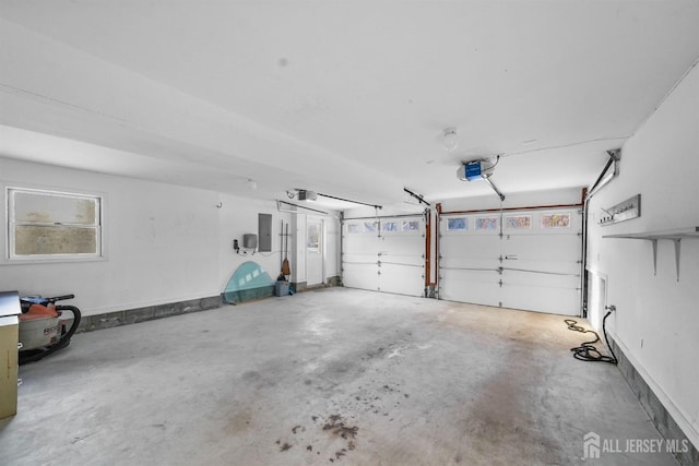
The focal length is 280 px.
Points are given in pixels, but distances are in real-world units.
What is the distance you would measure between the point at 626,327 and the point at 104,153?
6.06 meters

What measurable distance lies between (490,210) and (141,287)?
7.03m

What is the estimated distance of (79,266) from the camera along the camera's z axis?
413 centimetres

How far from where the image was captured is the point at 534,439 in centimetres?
197

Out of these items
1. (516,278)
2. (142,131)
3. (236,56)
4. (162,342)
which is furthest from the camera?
(516,278)

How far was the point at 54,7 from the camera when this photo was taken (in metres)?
1.33

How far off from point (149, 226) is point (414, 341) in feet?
15.7

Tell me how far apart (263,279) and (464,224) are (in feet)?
16.4

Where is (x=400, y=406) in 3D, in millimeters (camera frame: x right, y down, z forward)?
(427, 1460, 2344)

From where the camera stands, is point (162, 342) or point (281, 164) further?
point (162, 342)

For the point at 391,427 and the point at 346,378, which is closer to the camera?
the point at 391,427

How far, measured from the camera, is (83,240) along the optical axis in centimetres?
428

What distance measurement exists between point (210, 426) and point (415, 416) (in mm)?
1559

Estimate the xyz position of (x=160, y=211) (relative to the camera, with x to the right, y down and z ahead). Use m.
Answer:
(-3.37, -0.39, 4.96)

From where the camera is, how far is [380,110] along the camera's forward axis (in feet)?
7.65

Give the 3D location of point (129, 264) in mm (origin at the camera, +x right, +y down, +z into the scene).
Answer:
(-3632, 523, 4602)

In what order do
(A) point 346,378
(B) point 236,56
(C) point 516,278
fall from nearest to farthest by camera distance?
(B) point 236,56
(A) point 346,378
(C) point 516,278

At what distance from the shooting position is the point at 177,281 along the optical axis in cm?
518

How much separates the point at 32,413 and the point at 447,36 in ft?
13.0

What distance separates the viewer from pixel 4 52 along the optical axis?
4.79ft

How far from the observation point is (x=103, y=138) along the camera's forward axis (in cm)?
219

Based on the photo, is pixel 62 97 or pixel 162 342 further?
pixel 162 342

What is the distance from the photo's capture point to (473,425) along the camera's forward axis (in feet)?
6.93
